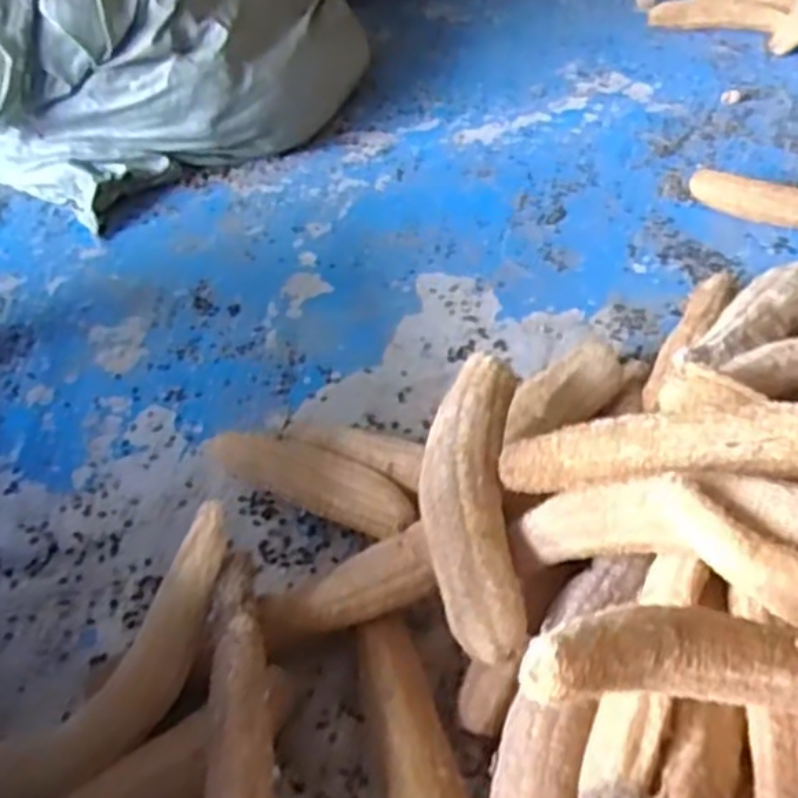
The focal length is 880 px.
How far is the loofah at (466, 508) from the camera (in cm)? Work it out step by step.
Edges: (470, 355), (486, 665)
Actual size ≈ 32.5 cm
Apparent size = √((486 − 470)² + (665 − 355)²) = 310 px
Distance = focal length × actual size ÷ apparent size = 880 × 32.5 ÷ 310 = 92.3 cm
